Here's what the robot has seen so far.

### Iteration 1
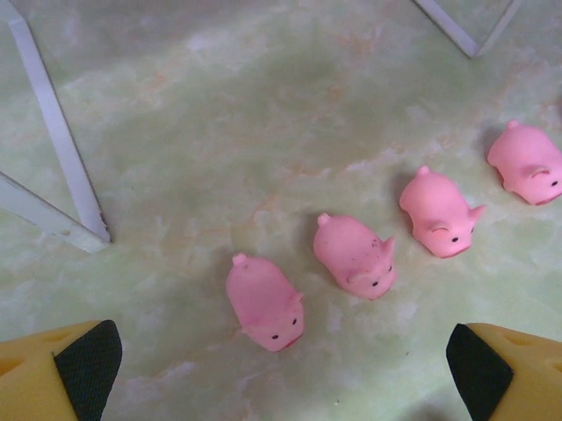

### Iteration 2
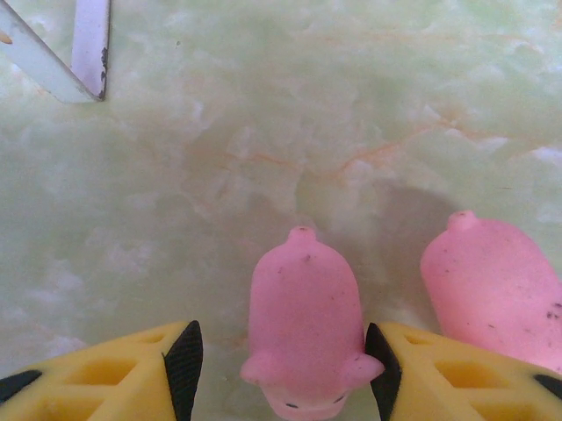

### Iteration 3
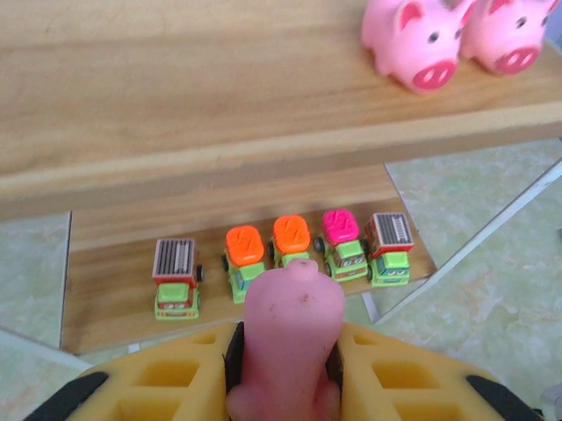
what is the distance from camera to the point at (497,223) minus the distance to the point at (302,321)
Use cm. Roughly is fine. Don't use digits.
Thirteen centimetres
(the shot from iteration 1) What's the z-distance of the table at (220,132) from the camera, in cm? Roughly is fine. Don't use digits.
Twenty-two centimetres
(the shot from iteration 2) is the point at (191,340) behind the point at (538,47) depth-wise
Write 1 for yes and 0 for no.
0
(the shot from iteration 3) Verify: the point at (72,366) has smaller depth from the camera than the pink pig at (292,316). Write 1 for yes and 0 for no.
0
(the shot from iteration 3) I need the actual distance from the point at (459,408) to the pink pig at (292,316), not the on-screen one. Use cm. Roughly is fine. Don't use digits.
Four centimetres
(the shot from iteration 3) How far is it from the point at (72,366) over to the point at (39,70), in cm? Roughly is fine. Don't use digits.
Twenty centimetres
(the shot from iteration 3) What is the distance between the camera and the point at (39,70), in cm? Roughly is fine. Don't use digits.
Thirteen centimetres
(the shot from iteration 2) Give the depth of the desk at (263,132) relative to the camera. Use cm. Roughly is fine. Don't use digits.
Twelve centimetres
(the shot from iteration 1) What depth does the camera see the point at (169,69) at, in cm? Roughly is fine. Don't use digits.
Twenty-four centimetres
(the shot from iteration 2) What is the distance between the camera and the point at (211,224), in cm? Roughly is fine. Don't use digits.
Eleven centimetres
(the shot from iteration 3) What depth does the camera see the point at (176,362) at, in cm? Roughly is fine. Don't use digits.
Seven centimetres
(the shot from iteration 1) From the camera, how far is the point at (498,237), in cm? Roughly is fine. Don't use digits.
Twenty centimetres
